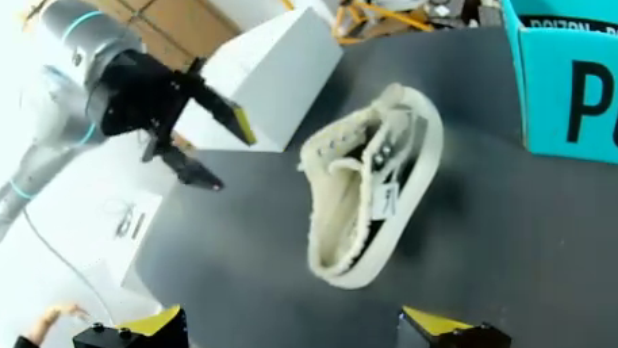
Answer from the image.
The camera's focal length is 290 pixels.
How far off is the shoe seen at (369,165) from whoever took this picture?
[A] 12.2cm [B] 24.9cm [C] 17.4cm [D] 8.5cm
B

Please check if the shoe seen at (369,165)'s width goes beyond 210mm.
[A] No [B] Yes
A

